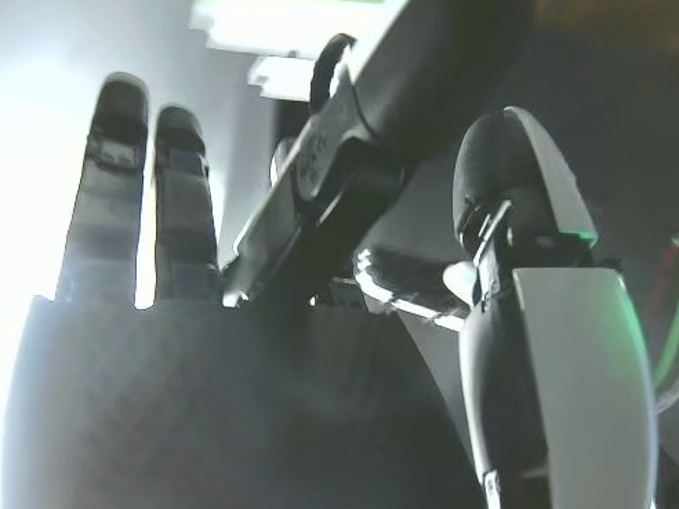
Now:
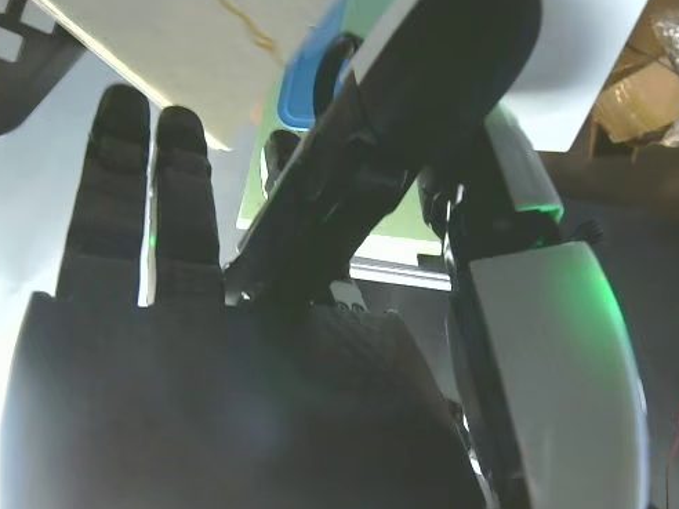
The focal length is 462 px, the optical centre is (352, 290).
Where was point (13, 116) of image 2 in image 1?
out of view
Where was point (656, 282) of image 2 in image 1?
[661, 126]
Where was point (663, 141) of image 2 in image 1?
out of view
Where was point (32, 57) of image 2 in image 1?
out of view
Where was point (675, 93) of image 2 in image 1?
out of view
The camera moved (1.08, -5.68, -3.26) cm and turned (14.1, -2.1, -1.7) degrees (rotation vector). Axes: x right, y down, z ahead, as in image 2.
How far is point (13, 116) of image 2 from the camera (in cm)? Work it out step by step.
Same point in image 1: out of view, so can't triangulate
Depth: about 20.9 cm
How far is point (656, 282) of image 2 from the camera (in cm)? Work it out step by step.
Same point in image 1: (661, 126)
Lens distortion: too large to triangulate
Depth: about 85.5 cm
